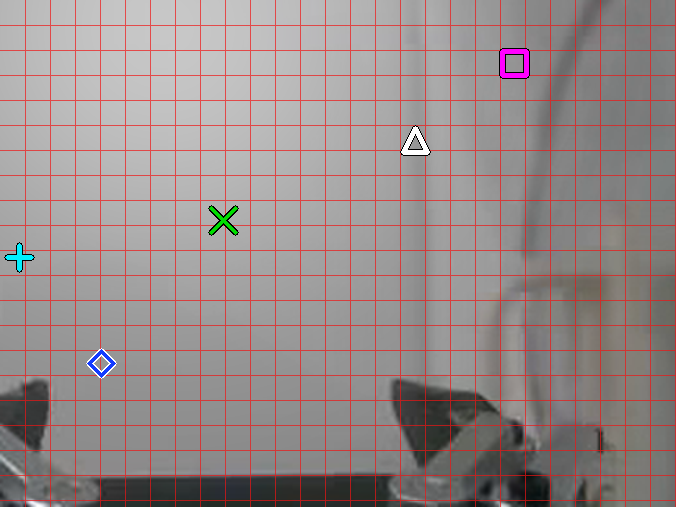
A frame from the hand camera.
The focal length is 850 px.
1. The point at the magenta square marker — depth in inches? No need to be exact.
about 18 inches
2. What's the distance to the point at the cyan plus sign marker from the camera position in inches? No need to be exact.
about 25 inches
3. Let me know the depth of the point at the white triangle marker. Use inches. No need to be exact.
about 26 inches
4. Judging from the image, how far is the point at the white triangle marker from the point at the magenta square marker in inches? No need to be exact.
about 8 inches
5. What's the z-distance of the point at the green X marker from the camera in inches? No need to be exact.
about 26 inches
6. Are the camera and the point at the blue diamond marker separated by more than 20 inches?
yes
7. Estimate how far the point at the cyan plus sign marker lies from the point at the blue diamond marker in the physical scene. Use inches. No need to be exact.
about 4 inches
